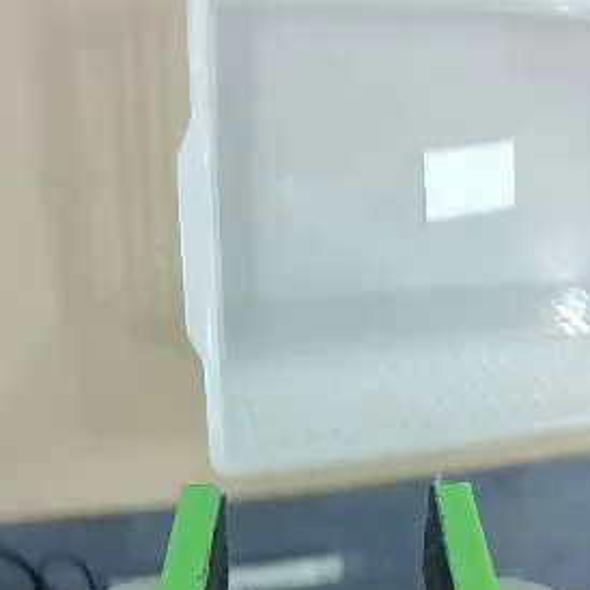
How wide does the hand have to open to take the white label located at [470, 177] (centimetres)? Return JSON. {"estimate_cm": 3.6}
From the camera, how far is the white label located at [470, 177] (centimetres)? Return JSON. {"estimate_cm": 38.9}
